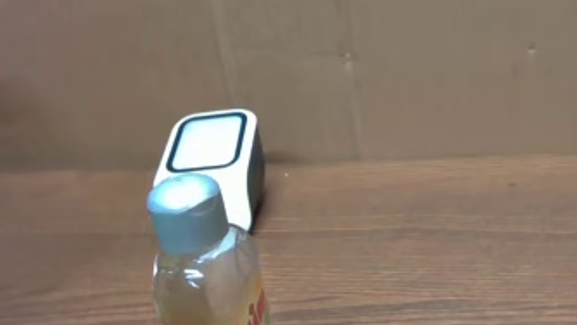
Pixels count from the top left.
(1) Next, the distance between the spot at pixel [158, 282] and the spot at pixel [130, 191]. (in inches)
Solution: approximately 18.0 inches
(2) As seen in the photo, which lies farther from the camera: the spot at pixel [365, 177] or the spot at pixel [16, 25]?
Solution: the spot at pixel [16, 25]
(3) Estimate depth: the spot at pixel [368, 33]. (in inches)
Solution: approximately 23.3 inches
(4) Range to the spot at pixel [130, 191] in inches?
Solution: approximately 27.2 inches
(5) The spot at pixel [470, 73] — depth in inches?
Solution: approximately 22.5 inches
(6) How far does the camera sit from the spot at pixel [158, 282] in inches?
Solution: approximately 9.9 inches
